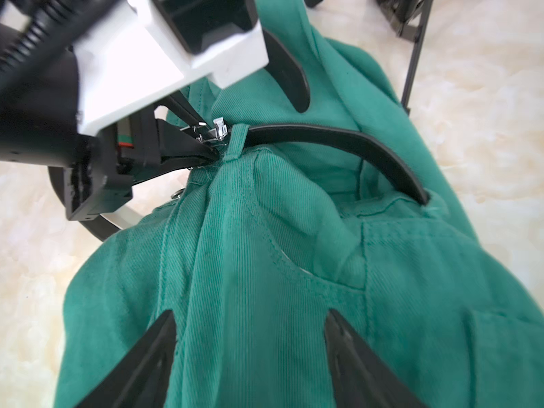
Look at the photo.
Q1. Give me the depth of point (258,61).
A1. roughly 9.8cm

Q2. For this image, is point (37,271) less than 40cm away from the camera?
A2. yes

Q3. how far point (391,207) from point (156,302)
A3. roughly 14.4cm

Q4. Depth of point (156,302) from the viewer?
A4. roughly 11.5cm

